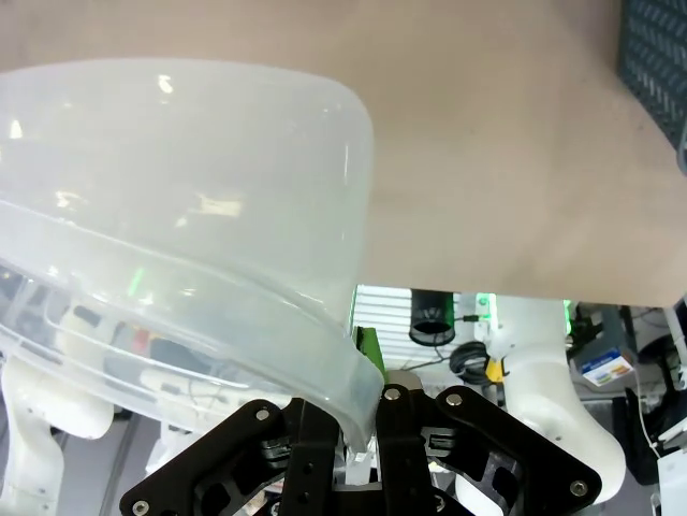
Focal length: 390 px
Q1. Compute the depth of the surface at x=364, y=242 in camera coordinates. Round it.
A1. It's roughly 17 inches from the lens.

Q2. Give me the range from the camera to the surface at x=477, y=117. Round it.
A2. The surface at x=477, y=117 sits about 12 inches away.

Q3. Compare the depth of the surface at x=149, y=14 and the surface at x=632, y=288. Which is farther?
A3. Farther: the surface at x=632, y=288

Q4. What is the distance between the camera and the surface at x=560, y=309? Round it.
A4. Roughly 23 inches from the viewpoint.

